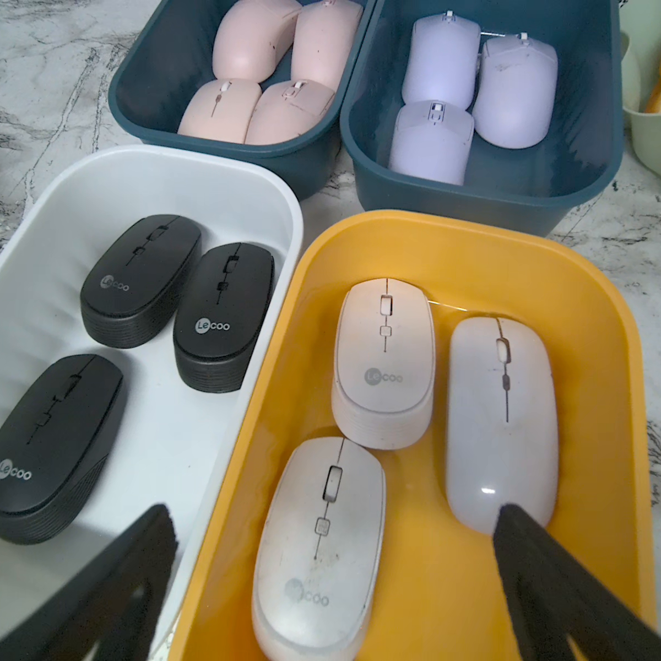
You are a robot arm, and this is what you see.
Question: in gripper frame, up/down to the yellow box at (477,267)?
Answer: 0.019 m up

Question: How far ahead of the fingertips, along the gripper's axis, is the yellow box at (477,267)?
[A] 0.018 m
[B] 0.035 m
[C] 0.143 m
[D] 0.071 m
Answer: C

Question: camera to the black mouse at (50,446) distance pls
[A] 0.200 m
[B] 0.029 m
[C] 0.056 m
[D] 0.105 m
Answer: A

Question: left or right of the jaws: the black mouse at (50,446)
[A] right
[B] left
Answer: B

Question: Determine if the yellow box at (477,267) is positioned left of the end effector.
[A] No
[B] Yes
Answer: A

